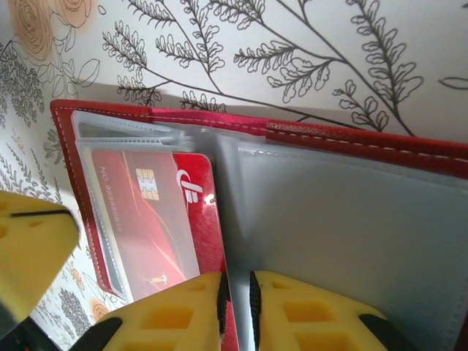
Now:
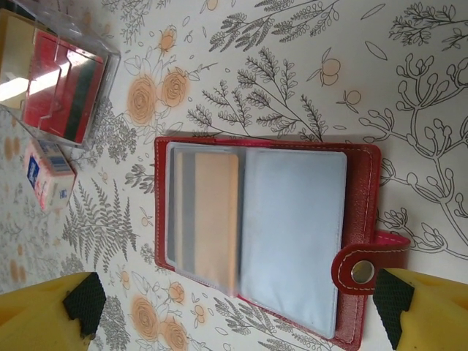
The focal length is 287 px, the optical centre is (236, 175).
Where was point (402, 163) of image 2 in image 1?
out of view
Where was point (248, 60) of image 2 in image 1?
out of view
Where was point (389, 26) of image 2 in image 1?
out of view
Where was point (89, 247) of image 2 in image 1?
hidden
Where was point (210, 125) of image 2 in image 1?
[144, 67]
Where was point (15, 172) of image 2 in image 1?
out of view
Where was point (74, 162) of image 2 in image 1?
out of view
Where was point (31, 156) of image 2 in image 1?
out of view
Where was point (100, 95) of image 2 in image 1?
out of view
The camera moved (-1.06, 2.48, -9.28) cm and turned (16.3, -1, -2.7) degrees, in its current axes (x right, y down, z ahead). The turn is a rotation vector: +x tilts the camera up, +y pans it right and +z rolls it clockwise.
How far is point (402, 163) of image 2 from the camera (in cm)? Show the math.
In image 1: out of view, so can't triangulate
Depth: about 13.0 cm
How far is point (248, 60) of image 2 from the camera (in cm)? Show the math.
In image 1: out of view, so can't triangulate
Depth: about 17.6 cm
